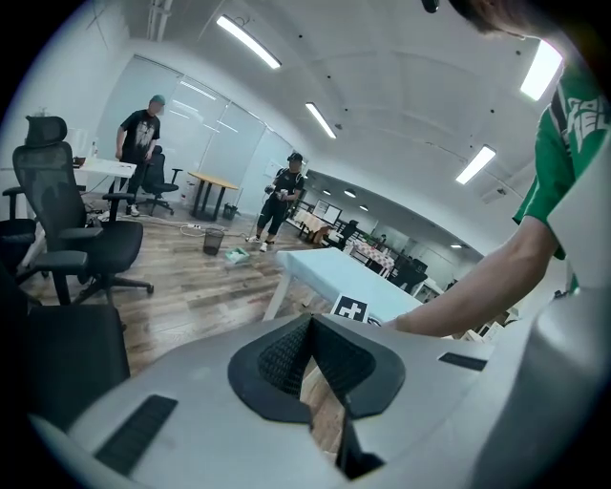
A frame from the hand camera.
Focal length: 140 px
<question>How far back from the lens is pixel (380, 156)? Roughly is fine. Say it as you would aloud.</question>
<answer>three hundred thirty-nine centimetres</answer>
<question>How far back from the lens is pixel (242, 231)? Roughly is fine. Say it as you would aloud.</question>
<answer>two hundred sixty-six centimetres</answer>
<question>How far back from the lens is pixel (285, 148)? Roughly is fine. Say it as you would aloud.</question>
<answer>three hundred sixty-one centimetres</answer>
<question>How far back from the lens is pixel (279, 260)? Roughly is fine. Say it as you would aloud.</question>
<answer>eighty centimetres</answer>
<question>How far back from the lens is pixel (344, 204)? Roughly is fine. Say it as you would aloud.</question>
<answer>five hundred thirty-four centimetres</answer>
